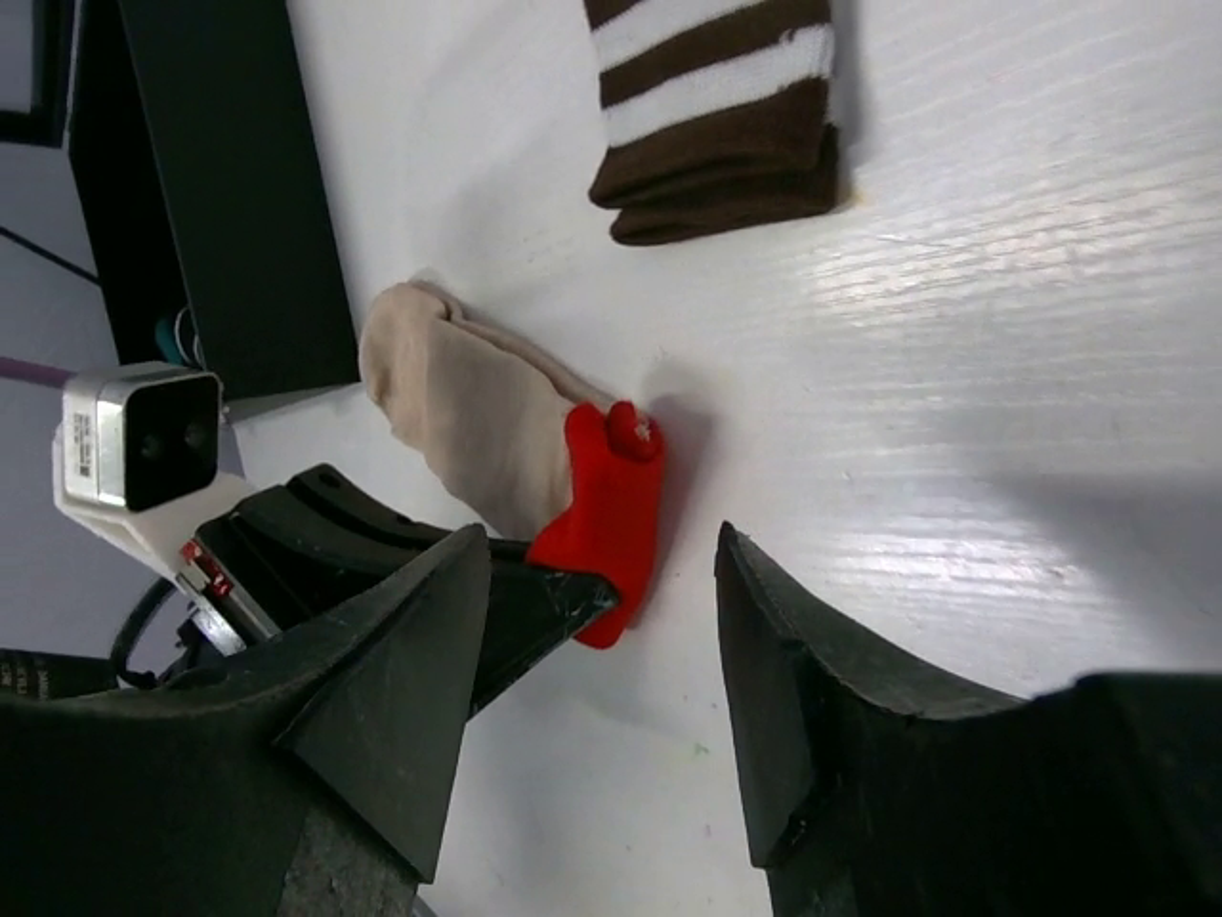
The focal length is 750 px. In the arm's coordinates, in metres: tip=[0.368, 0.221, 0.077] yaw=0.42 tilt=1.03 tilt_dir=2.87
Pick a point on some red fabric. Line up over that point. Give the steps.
Red fabric: pixel (604, 535)
Spot straight below the gripper: (811, 482)
Offset right in the picture ≈ -0.054 m
Offset up in the picture ≈ -0.026 m
Picture right, in the arm's axes = (cos(yaw), sin(yaw)) = (cos(0.42), sin(0.42)) = (0.913, 0.408)
Picture up, in the arm's axes = (-sin(yaw), cos(yaw)) = (-0.408, 0.913)
Move = offset right × picture right + offset up × picture up = -0.054 × (0.913, 0.408) + (-0.026) × (-0.408, 0.913) = (-0.039, -0.046) m
Target = tip + move = (0.368, 0.221) + (-0.039, -0.046) = (0.329, 0.175) m
Length of the move = √((-0.039)² + (-0.046)²) = 0.060 m
Lined up before the move (within 0.02 m)? 0.060 ≥ 0.02, so no
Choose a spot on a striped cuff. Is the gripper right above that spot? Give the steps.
Striped cuff: pixel (711, 85)
Spot straight below the gripper: (811, 482)
Offset right in the picture ≈ -0.028 m
Offset up in the picture ≈ 0.094 m
Picture right, in the arm's axes = (cos(yaw), sin(yaw)) = (cos(0.42), sin(0.42)) = (0.913, 0.408)
Picture up, in the arm's axes = (-sin(yaw), cos(yaw)) = (-0.408, 0.913)
Move = offset right × picture right + offset up × picture up = -0.028 × (0.913, 0.408) + 0.094 × (-0.408, 0.913) = (-0.064, 0.074) m
Target = tip + move = (0.368, 0.221) + (-0.064, 0.074) = (0.304, 0.295) m
Length of the move = √((-0.064)² + 0.074²) = 0.098 m
Lined up (within 0.02 m)? 0.098 ≥ 0.02, so no
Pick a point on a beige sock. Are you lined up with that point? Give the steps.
Beige sock: pixel (472, 396)
Spot straight below the gripper: (811, 482)
Offset right in the picture ≈ -0.130 m
Offset up in the picture ≈ 0.003 m
Picture right, in the arm's axes = (cos(yaw), sin(yaw)) = (cos(0.42), sin(0.42)) = (0.913, 0.408)
Picture up, in the arm's axes = (-sin(yaw), cos(yaw)) = (-0.408, 0.913)
Move = offset right × picture right + offset up × picture up = -0.130 × (0.913, 0.408) + 0.003 × (-0.408, 0.913) = (-0.120, -0.050) m
Target = tip + move = (0.368, 0.221) + (-0.120, -0.050) = (0.248, 0.171) m
Length of the move = √((-0.120)² + (-0.050)²) = 0.130 m
Lined up (within 0.02 m)? 0.130 ≥ 0.02, so no
